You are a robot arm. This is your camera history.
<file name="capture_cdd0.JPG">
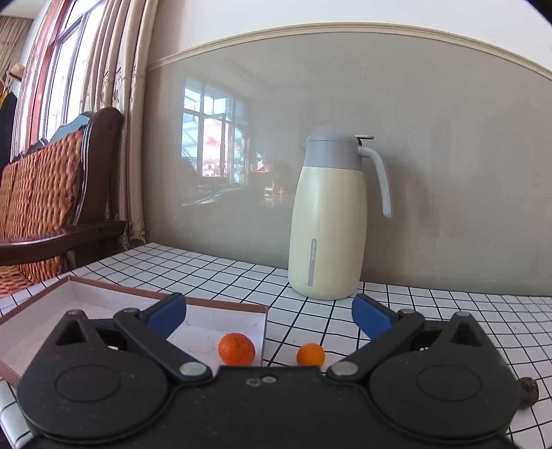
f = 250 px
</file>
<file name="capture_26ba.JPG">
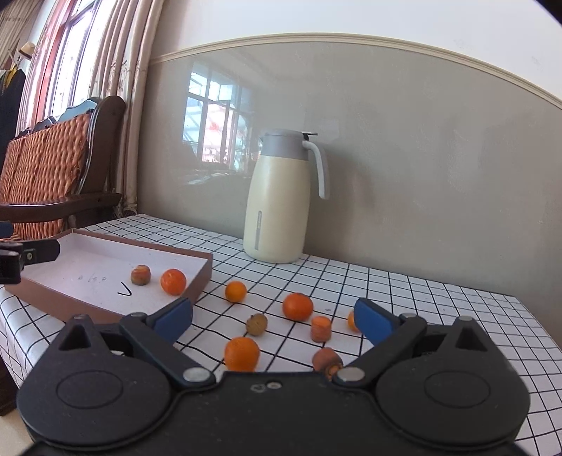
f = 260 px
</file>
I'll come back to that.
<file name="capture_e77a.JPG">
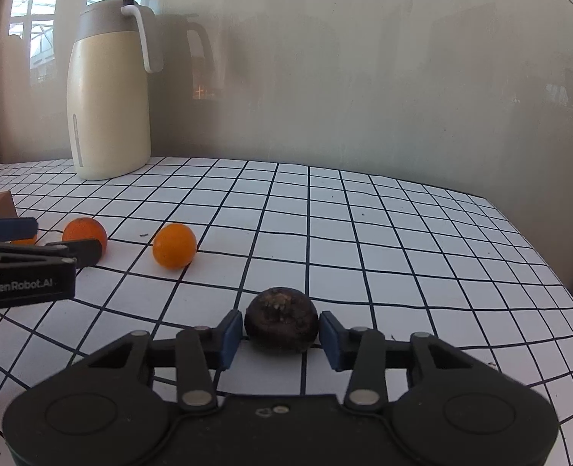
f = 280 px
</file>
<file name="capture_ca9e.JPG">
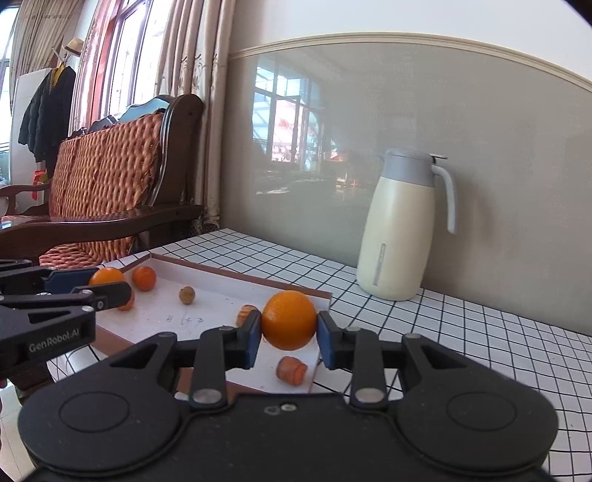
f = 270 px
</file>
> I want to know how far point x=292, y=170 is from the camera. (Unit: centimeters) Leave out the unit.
70.2
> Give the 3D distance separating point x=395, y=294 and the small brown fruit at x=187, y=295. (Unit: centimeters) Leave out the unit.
36.0
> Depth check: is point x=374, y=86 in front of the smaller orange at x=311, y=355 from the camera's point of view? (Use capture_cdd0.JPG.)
no
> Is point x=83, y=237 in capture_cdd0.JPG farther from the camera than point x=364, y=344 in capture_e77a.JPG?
yes
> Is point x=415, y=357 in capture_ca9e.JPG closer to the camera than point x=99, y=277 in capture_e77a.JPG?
yes
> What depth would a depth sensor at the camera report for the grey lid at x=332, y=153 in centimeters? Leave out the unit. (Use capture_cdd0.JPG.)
37.8
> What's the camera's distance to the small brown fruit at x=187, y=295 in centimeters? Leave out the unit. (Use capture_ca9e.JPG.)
40.1
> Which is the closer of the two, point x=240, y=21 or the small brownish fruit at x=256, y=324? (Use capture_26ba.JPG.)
small brownish fruit at x=256, y=324
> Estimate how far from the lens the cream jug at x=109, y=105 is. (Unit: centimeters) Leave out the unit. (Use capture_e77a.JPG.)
30.3
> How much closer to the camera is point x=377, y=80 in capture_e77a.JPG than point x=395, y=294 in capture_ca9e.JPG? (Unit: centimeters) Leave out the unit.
9.2
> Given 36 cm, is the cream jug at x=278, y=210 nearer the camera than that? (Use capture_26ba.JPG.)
no
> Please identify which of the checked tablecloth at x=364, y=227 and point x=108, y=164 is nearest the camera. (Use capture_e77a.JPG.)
checked tablecloth at x=364, y=227
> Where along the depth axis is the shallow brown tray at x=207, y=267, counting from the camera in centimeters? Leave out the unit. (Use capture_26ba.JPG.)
40.9
